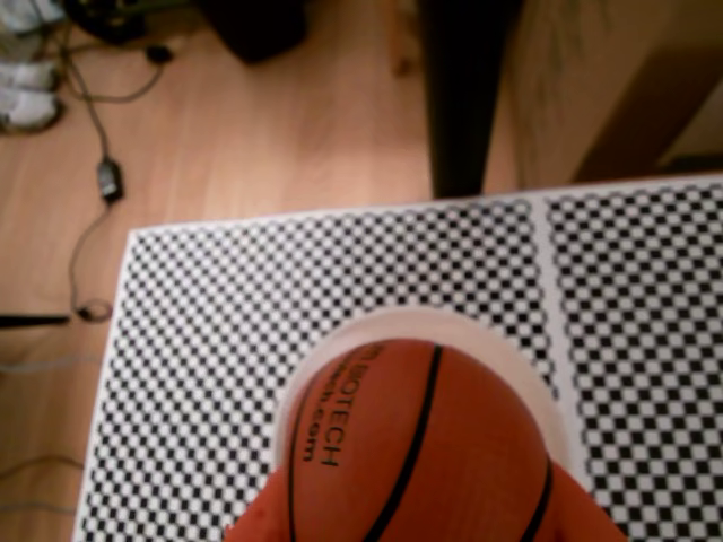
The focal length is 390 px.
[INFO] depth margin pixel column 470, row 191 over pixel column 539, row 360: 3.4 centimeters
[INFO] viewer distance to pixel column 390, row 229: 24.1 centimeters
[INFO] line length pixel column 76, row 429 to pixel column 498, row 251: 95.0 centimeters
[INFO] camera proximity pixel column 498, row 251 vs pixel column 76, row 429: pixel column 498, row 251
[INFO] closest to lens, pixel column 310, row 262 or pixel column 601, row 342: pixel column 601, row 342
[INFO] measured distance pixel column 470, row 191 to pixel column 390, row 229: 5.4 centimeters
